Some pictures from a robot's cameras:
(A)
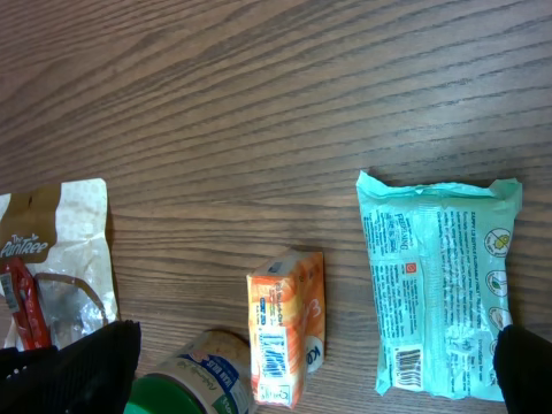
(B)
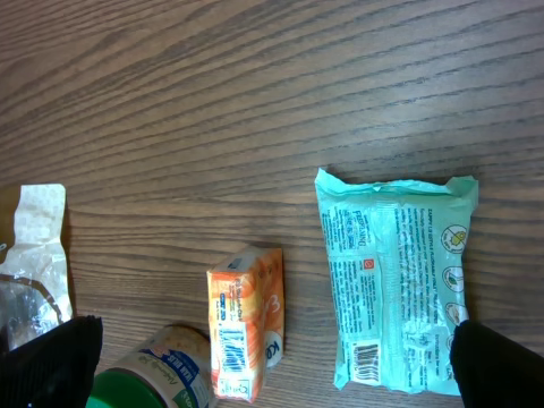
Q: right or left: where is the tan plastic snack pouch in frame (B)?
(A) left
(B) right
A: (A) left
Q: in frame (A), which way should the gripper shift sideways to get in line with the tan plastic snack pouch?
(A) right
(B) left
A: (B) left
